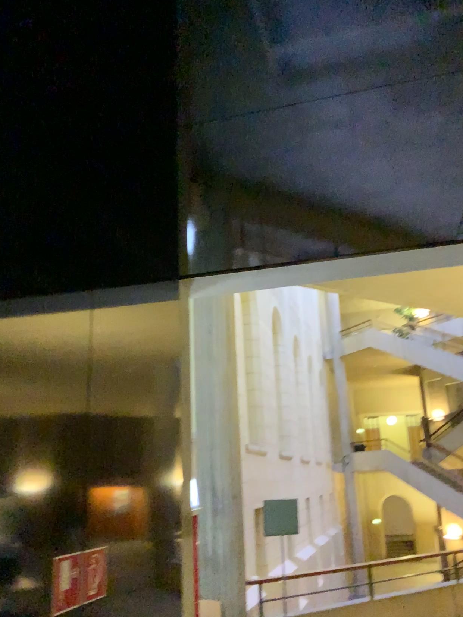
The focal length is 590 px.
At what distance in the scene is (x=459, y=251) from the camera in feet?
8.82

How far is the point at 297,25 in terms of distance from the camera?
52.4 inches

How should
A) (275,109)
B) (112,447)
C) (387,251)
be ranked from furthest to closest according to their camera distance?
(387,251)
(112,447)
(275,109)

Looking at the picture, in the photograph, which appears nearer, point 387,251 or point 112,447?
point 112,447

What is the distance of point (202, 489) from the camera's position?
2776mm

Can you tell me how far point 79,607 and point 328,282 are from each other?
1898 mm

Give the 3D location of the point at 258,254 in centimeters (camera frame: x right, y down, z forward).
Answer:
(14, -28, 305)

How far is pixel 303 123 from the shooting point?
5.77 ft

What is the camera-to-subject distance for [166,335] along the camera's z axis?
254cm

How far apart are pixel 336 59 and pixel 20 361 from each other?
1.11 m

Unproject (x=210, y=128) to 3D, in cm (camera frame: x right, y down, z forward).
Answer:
(-6, -55, 181)

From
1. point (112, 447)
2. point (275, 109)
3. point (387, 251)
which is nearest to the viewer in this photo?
point (275, 109)

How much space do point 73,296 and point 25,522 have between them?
67cm

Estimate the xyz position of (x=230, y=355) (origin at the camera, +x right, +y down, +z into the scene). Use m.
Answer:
(-0.01, 0.24, 3.01)

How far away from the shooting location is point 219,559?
272cm

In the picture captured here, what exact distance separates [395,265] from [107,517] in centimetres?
178

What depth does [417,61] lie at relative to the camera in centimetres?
146

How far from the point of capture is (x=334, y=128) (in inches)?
70.2

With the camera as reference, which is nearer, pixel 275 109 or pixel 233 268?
pixel 275 109

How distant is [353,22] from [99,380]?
130cm

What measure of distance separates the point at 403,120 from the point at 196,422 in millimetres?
1725

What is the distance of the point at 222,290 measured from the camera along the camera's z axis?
3.01m

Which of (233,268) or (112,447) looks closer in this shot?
(112,447)
